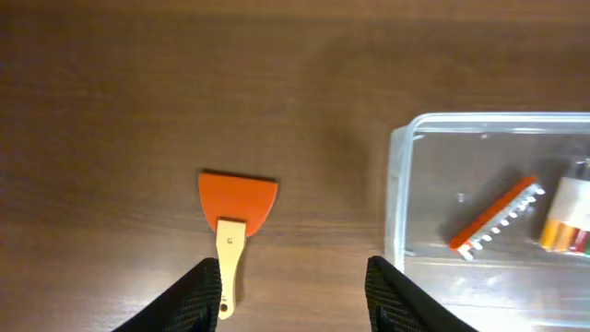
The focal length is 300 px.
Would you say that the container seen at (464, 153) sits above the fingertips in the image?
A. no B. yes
B
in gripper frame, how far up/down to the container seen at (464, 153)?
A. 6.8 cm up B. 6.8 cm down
B
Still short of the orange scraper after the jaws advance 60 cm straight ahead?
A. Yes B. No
B
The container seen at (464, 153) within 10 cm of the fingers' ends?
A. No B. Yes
A
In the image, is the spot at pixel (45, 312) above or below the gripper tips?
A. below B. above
A
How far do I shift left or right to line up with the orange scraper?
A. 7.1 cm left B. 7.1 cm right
A
